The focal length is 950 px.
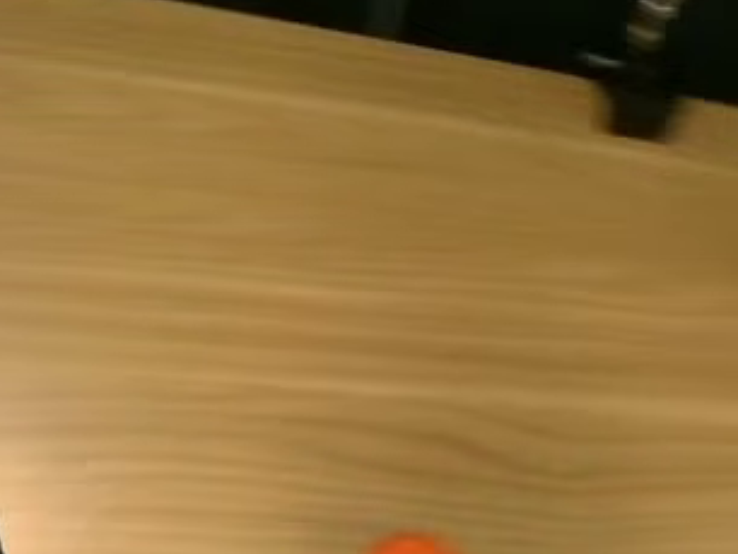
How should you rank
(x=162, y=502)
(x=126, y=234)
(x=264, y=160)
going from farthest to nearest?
(x=264, y=160), (x=126, y=234), (x=162, y=502)

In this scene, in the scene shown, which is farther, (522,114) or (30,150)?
(522,114)

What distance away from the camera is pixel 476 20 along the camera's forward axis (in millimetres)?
669

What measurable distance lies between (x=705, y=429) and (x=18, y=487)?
1.032 ft

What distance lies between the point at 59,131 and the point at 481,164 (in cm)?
22.4

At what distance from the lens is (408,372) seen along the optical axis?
1.460 ft

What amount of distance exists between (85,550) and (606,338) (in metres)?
0.265

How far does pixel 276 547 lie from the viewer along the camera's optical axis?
387 millimetres

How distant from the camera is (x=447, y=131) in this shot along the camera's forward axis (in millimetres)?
542

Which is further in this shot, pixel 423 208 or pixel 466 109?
pixel 466 109

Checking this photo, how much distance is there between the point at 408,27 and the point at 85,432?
0.396m

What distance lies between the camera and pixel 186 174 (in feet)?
1.591

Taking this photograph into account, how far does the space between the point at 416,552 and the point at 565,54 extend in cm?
43.6

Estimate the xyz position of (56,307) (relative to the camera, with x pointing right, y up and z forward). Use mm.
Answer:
(-137, -13, 427)

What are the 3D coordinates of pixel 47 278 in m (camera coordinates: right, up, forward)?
(-0.144, 0.000, 0.435)

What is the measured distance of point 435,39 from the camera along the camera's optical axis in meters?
0.682

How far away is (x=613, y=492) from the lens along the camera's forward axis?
16.96 inches

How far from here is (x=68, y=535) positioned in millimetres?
373

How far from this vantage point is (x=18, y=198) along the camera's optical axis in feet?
1.494

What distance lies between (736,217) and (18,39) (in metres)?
0.419

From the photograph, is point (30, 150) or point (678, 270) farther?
point (678, 270)

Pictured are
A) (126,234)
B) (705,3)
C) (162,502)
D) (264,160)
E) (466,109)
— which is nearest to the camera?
(162,502)

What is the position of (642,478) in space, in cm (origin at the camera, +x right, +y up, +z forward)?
(12.9, -9.5, 43.9)
